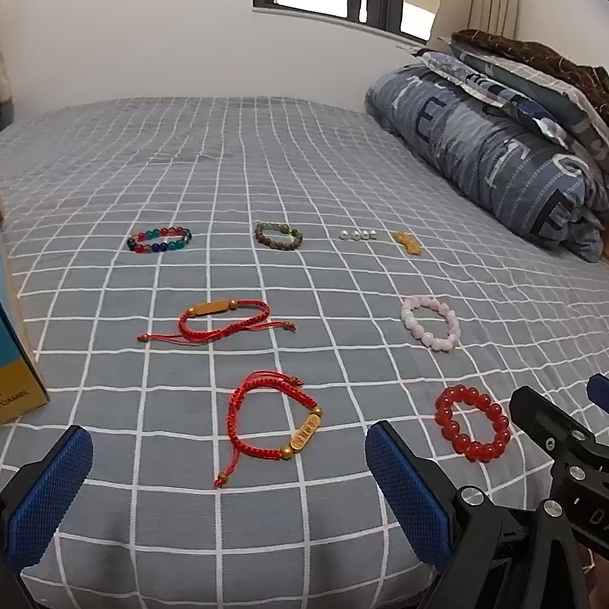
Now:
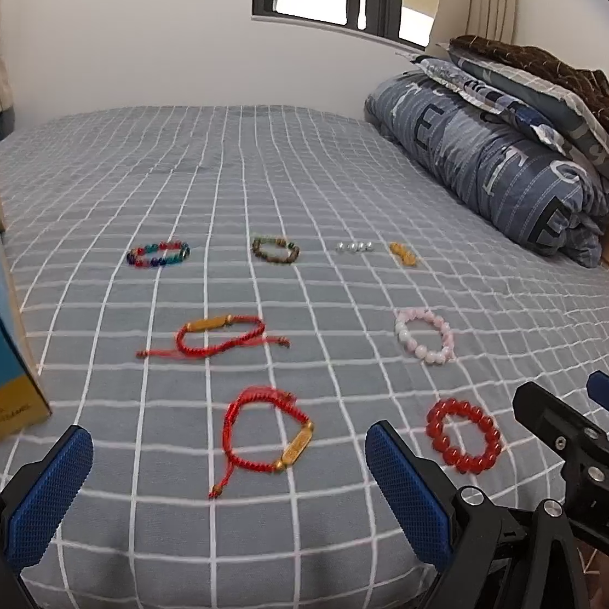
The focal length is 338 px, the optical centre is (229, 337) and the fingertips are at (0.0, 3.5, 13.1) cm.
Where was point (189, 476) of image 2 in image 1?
[192, 464]
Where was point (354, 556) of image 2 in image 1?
[365, 546]
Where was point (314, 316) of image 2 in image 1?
[319, 301]
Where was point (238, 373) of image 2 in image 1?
[243, 357]
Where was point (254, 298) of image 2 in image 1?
[258, 283]
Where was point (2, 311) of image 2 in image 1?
out of view
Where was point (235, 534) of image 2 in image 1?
[241, 524]
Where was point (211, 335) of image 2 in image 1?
[214, 319]
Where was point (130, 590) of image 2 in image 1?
[131, 584]
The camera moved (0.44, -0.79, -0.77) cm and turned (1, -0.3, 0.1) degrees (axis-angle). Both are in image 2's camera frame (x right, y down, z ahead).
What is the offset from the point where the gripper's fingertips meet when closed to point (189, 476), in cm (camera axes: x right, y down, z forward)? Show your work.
Match in image 1: (192, 464)
Lens distortion: small
Without the rotation = (192, 464) rotated by (-1, 0.3, -0.1) degrees = (194, 471)
Disparity in x = 194 − 189 = 5 px, too small to triangulate
Depth by eye ≈ 19.6 cm
Right of the camera ≈ -2.5 cm
Down from the camera ≈ 8.7 cm
From the fingertips = (right, down, depth) − fingertips = (-2.5, 8.7, 19.6) − (0.0, 3.5, 13.1) = (-2.5, 5.2, 6.5) cm
Would closing now pinch that exact spot? no
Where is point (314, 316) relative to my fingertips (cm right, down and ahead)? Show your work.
Match in image 1: (319, 301)
Lens distortion: small
Without the rotation = (319, 301) rotated by (-1, 0.3, -0.1) degrees = (321, 307)
Disparity in y = 307 − 316 = -9 px, too small to triangulate
Depth by eye ≈ 30.7 cm
Right of the camera ≈ 8.0 cm
Down from the camera ≈ -1.9 cm
From the fingertips = (right, down, depth) − fingertips = (8.0, -1.9, 30.7) − (0.0, 3.5, 13.1) = (8.0, -5.4, 17.6) cm
Would closing now pinch that exact spot? no
